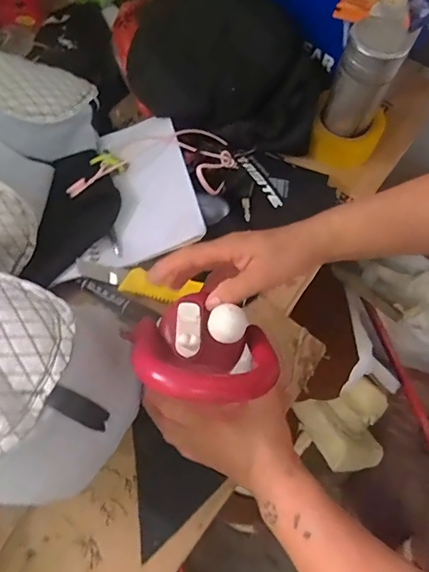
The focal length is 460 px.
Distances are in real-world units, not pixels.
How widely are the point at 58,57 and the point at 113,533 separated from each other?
0.669 m

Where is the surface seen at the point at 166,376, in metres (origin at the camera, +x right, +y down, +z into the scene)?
(-0.033, 0.062, 0.338)

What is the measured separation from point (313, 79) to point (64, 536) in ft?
2.058

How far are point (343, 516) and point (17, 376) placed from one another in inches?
10.42

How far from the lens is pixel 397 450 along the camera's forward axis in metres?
1.187

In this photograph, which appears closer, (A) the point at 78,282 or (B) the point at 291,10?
(A) the point at 78,282

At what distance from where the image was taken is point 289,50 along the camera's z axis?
2.098 ft

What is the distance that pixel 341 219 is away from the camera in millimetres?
391

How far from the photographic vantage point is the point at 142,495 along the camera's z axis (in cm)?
49.7

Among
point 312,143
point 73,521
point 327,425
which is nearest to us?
point 73,521

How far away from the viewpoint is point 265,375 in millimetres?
359

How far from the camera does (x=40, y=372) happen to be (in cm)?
32.5

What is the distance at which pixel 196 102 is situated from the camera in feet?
2.068

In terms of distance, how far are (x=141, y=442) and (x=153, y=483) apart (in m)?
0.041

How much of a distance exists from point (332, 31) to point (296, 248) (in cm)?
40.3

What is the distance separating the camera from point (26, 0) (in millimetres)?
688

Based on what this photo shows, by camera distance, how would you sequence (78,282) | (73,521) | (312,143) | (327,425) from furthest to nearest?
(327,425) > (312,143) > (78,282) > (73,521)

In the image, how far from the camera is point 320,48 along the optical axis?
2.099 feet

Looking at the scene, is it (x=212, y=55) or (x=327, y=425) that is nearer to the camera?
(x=212, y=55)

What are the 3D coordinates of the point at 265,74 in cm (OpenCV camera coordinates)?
(7.3, -30.2, 61.4)

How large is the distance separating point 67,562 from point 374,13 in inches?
27.35

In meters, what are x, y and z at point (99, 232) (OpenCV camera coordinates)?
(-0.144, -0.070, 0.583)

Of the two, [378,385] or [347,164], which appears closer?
[347,164]
